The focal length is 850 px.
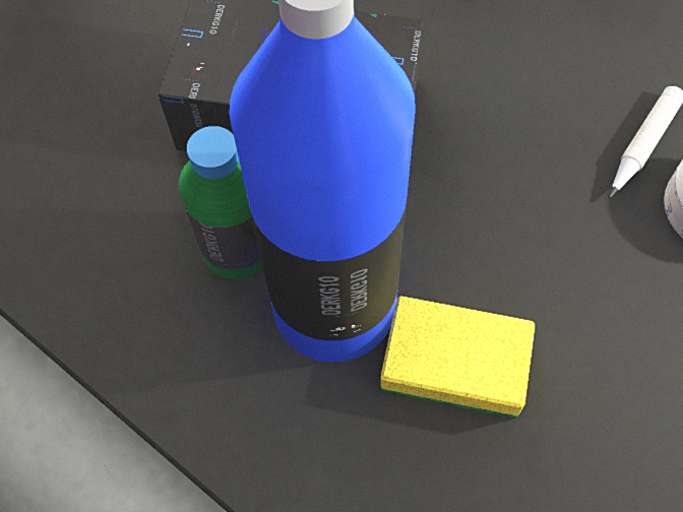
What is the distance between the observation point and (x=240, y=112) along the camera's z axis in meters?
0.392

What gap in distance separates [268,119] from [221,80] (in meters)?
0.255

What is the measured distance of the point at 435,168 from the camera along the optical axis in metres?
0.663

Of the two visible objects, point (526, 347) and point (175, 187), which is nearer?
point (526, 347)

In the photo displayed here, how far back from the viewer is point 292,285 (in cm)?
49.5

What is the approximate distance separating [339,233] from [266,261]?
0.082 m

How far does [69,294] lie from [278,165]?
29.6 cm

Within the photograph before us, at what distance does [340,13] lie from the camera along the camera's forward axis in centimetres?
33.5

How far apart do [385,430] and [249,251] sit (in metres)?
0.153

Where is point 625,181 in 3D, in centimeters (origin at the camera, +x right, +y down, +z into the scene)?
(21.6, -5.7, 64.3)

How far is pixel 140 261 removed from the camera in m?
0.631

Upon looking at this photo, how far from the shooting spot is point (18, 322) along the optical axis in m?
0.610

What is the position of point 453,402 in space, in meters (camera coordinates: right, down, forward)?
(0.075, 0.098, 0.568)

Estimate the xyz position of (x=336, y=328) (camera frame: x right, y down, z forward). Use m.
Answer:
(-0.003, 0.046, 0.538)

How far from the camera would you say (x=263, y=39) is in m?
0.633

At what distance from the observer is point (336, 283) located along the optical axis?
1.573 ft

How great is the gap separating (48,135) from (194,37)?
148 millimetres

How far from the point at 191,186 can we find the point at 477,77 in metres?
0.284

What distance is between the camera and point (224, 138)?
1.715 feet
